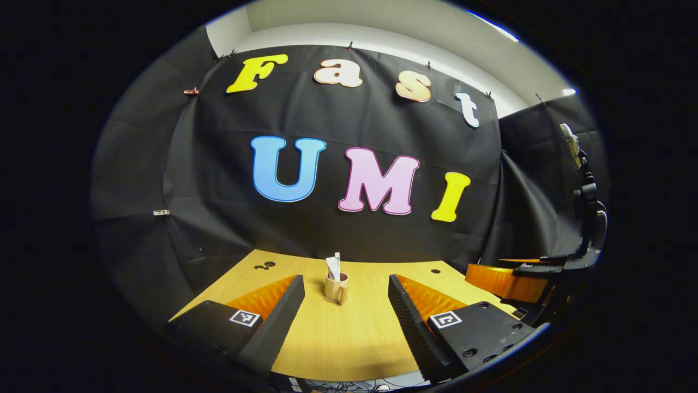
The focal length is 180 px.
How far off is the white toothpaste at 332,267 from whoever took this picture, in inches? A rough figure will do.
20 inches
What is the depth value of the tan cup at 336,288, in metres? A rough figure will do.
0.48 metres
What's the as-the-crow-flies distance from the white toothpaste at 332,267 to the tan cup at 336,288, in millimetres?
80 millimetres
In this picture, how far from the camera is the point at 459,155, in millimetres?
716 millimetres
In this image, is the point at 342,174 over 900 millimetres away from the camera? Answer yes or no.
No
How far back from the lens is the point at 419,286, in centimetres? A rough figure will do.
11 centimetres
